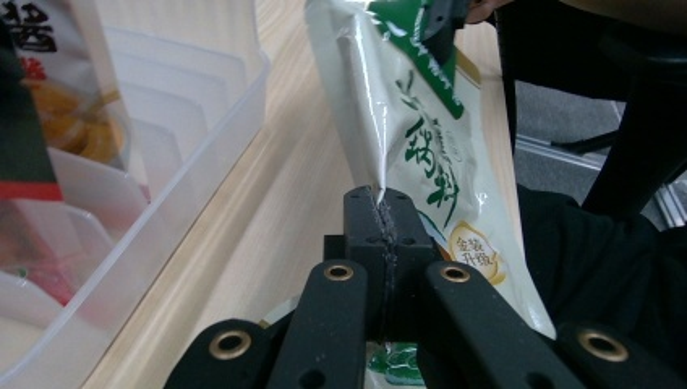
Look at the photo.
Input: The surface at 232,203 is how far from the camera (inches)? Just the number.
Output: 8.5
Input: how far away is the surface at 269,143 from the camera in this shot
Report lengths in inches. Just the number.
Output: 10.0
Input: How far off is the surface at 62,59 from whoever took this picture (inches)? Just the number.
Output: 5.2
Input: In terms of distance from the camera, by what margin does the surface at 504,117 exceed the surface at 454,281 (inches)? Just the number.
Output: 9.5
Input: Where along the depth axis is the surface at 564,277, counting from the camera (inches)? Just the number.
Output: 11.4
